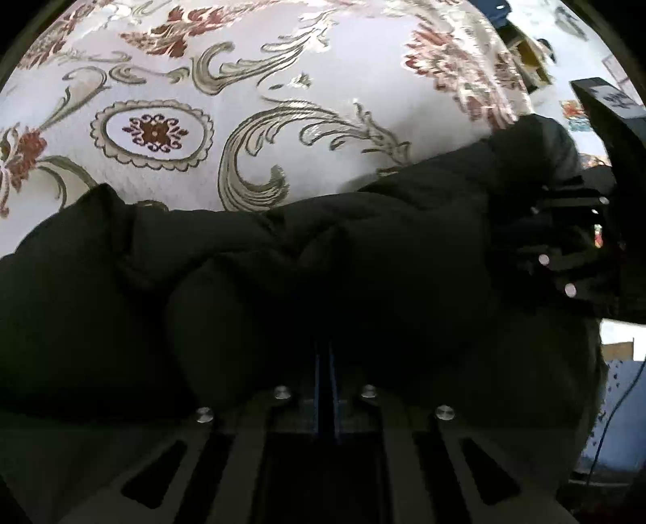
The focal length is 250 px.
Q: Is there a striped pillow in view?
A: No, there isn't.
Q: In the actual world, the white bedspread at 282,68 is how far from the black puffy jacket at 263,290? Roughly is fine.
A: 14 centimeters
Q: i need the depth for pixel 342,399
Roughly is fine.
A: 7 centimeters
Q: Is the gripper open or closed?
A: It looks closed or nearly closed.
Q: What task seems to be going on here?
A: The gripper seems to be handling or folding a black padded garment on a bed.
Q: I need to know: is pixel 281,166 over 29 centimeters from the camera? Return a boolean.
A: False
